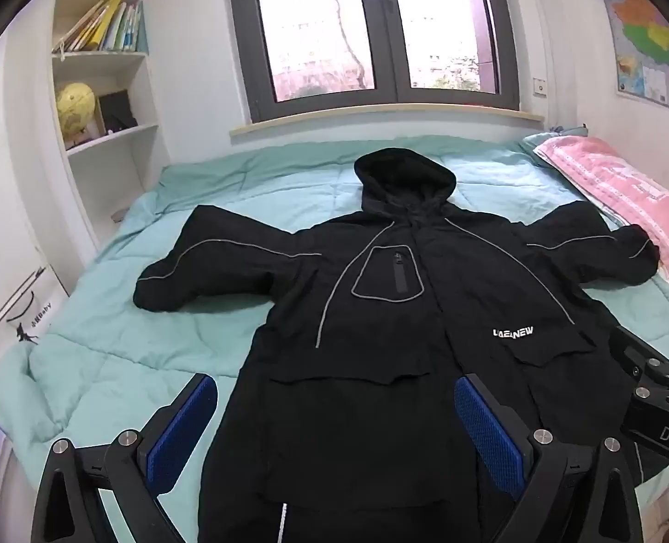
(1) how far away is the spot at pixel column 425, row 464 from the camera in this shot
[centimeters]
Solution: It's 19.1 cm away.
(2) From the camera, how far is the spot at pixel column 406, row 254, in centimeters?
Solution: It's 47.4 cm away.
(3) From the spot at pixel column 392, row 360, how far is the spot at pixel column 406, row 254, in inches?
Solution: I'd say 9.0 in.
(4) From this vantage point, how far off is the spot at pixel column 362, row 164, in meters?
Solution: Estimated at 0.674 m.
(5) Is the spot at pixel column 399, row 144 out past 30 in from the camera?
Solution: Yes
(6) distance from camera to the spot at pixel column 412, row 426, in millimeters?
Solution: About 224 mm.
